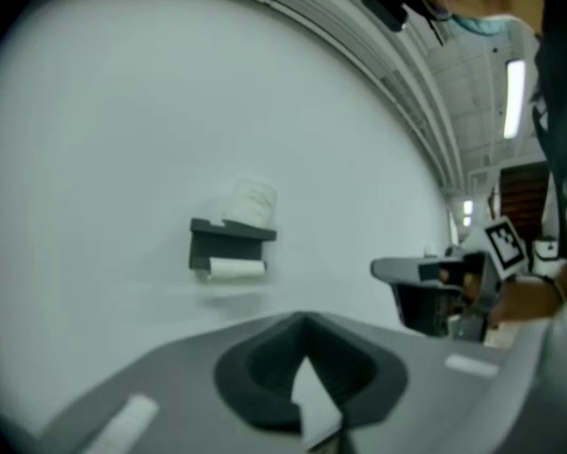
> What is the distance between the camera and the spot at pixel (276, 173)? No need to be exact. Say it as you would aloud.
Eighteen inches.
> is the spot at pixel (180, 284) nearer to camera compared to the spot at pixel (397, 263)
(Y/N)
N.
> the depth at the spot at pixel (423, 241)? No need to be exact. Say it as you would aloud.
Forty-five inches.
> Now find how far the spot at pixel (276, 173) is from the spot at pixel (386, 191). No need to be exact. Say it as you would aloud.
Twenty-eight inches.
